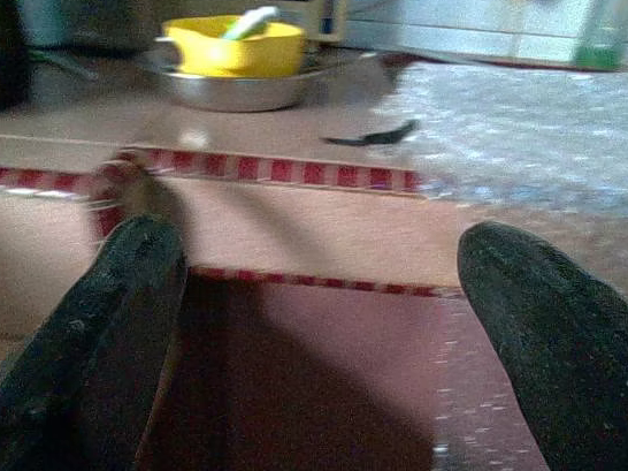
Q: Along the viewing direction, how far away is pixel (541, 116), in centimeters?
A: 31.1 cm
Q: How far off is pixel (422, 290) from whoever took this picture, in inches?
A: 12.2 in
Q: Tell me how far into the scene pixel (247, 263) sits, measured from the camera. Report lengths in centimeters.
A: 31.4 cm
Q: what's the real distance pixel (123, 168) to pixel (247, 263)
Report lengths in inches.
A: 3.9 in
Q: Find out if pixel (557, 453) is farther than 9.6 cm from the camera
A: no
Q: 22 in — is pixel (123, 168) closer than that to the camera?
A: yes
